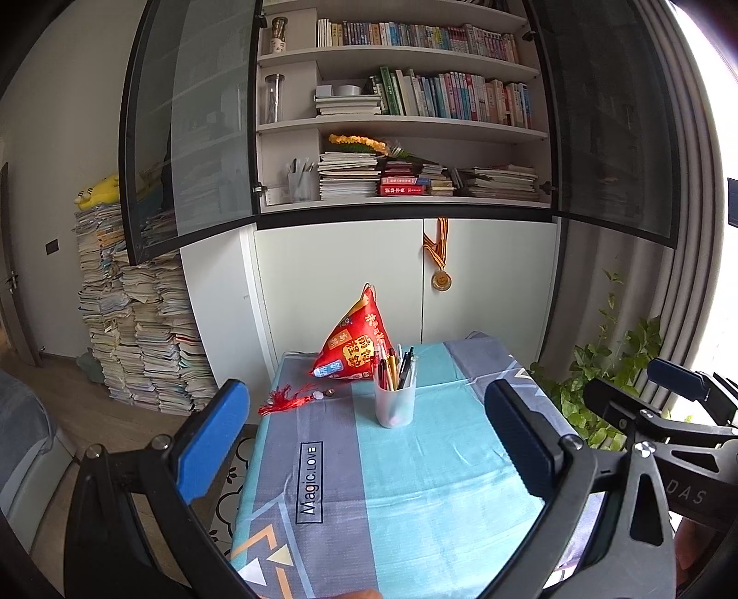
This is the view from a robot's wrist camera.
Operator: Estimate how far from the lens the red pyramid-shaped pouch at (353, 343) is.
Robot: 21.7 in
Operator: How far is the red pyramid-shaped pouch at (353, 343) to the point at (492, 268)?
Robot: 23.2 in
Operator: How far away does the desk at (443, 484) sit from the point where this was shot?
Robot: 13.7 in
